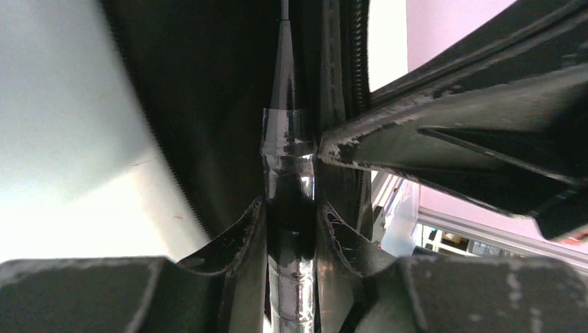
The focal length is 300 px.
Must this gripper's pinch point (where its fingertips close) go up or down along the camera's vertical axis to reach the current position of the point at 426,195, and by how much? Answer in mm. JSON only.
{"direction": "down", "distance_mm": 51}

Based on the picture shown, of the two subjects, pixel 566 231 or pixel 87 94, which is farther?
pixel 87 94

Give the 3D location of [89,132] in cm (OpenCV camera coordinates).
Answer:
(-8.6, -1.4, 12.3)

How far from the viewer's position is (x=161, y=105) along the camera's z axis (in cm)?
14.6

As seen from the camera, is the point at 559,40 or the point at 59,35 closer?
the point at 559,40

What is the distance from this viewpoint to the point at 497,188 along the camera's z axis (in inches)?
4.37

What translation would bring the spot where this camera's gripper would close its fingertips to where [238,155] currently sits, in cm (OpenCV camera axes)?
(-3.5, -2.5, 4.6)

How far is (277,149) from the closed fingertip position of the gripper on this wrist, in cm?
4.1

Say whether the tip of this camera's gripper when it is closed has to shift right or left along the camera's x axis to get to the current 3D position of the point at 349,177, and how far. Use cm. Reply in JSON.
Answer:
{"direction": "right", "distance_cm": 2.6}

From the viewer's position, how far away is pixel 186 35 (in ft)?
0.481

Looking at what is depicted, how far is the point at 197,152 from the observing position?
17.0 cm

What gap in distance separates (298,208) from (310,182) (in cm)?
1.2

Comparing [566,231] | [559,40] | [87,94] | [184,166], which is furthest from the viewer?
[184,166]

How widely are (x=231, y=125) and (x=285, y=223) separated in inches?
3.28

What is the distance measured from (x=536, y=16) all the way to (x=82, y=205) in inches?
6.87

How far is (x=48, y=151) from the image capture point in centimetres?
11.3

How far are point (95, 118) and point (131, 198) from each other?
0.041 m

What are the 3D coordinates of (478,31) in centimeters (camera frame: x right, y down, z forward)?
(5.7, -4.2, 9.2)

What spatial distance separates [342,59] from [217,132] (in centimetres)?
9.9

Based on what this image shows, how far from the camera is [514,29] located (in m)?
0.084

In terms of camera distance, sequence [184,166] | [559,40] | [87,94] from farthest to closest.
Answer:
1. [184,166]
2. [87,94]
3. [559,40]

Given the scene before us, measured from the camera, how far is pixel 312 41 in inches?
4.18

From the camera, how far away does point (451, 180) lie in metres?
0.113

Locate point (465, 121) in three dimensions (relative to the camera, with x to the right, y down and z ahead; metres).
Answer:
(0.053, -0.014, 0.092)

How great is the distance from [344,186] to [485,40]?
0.076 m

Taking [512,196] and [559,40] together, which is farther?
[512,196]

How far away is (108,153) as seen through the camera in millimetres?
131
